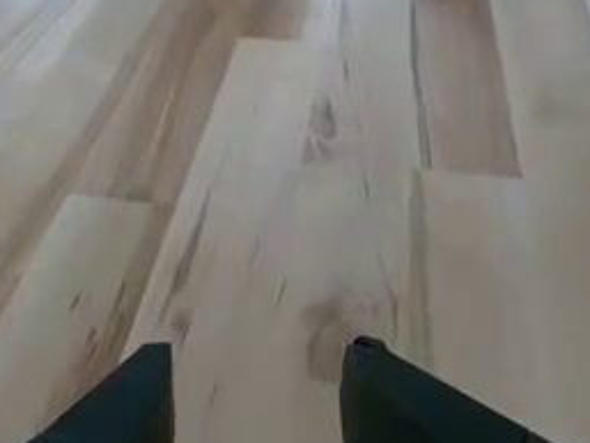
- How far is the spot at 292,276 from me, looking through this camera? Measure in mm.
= 262
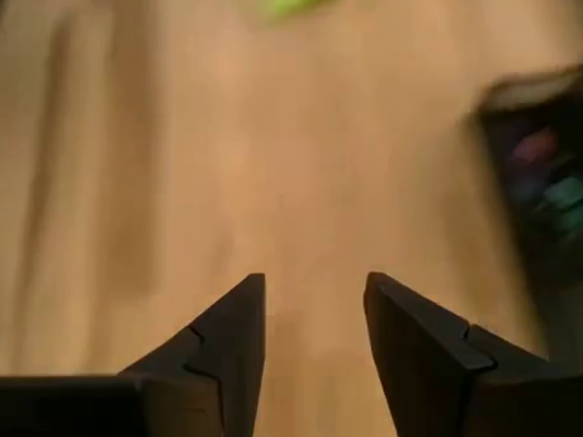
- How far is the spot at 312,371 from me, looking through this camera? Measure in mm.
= 227
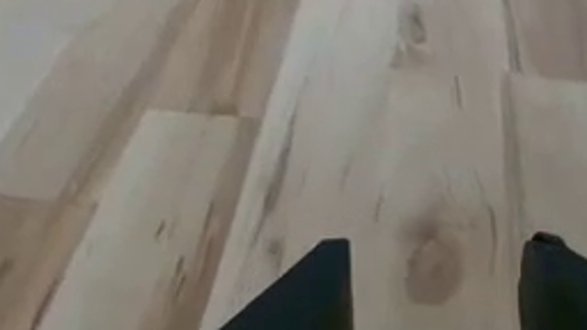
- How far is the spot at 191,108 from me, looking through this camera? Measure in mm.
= 285
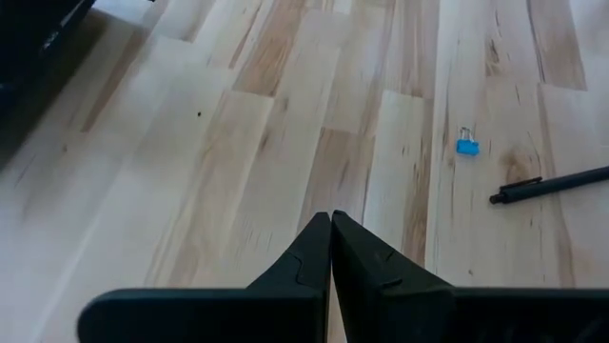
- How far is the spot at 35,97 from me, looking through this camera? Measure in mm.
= 256
